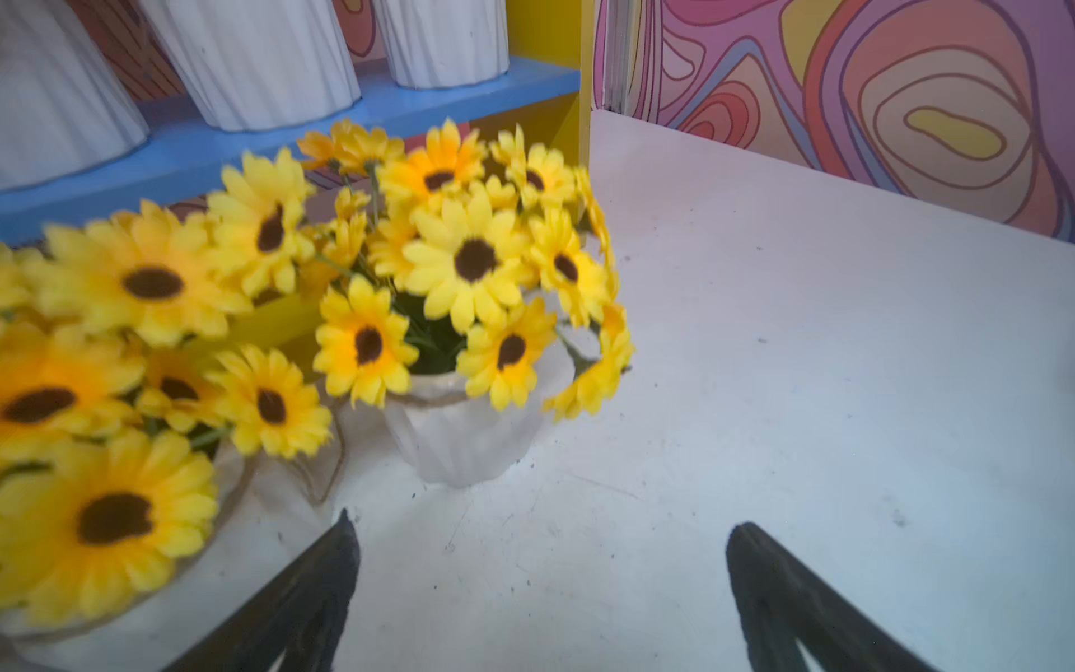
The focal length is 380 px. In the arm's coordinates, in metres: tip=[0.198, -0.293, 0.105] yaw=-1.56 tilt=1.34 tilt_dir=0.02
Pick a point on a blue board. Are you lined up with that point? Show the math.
Blue board: at (169, 171)
Going straight down, the gripper lands at: (545, 648)
Gap right in the image ≈ -0.175 m
Gap up in the image ≈ 0.141 m
Image right, in the arm's axes = (cos(yaw), sin(yaw)) = (cos(-1.56), sin(-1.56)) = (0.011, -1.000)
Image up, in the arm's axes = (-sin(yaw), cos(yaw)) = (1.000, 0.011)
Move = gap right × image right + gap up × image up = -0.175 × (0.011, -1.000) + 0.141 × (1.000, 0.011) = (0.139, 0.177) m
New position = tip + move = (0.198, -0.293) + (0.139, 0.177) = (0.337, -0.116) m
Distance to move = √(0.139² + 0.177²) = 0.225 m
Lined up (within 0.02 m)? 0.225 ≥ 0.02, so no
